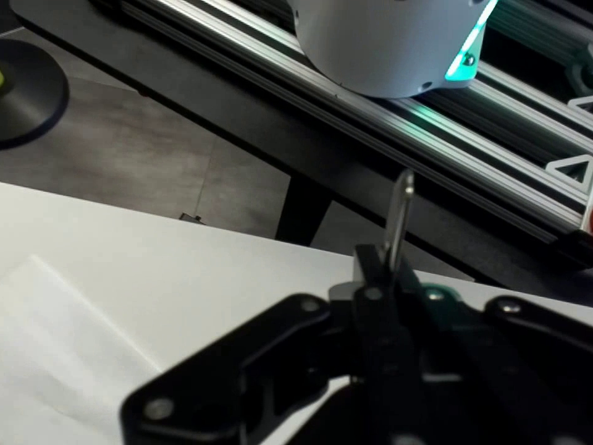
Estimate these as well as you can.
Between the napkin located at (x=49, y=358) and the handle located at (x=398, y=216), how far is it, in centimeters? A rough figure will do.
about 23 cm
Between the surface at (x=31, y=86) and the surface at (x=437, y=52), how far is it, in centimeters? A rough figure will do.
about 135 cm
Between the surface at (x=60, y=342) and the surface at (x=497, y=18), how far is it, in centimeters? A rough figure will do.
about 49 cm
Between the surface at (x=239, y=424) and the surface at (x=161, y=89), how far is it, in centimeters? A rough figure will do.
about 36 cm
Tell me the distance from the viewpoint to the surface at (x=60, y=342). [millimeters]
about 267 mm
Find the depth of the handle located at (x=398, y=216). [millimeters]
about 149 mm
